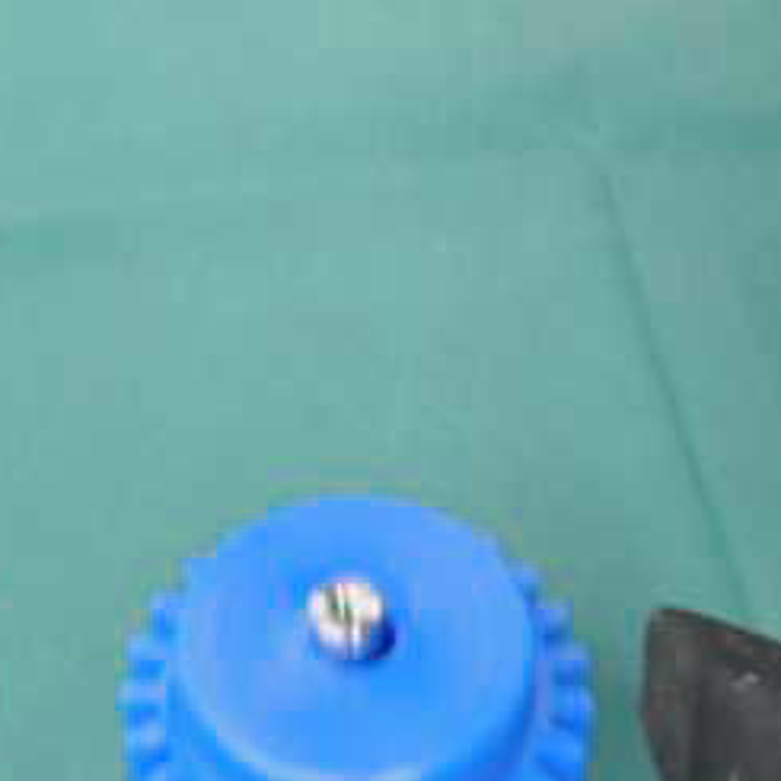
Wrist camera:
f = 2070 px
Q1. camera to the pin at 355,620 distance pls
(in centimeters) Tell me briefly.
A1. The distance from the camera to the pin at 355,620 is 33.1 cm.

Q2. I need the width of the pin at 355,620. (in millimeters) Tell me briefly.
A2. The true width of the pin at 355,620 is 13 mm.

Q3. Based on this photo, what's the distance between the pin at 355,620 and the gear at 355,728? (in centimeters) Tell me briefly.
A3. Measured point to point, the pin at 355,620 and the gear at 355,728 are 1.8 cm apart.

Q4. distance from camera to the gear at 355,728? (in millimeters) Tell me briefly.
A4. From the lens, the gear at 355,728 is about 325 mm away.

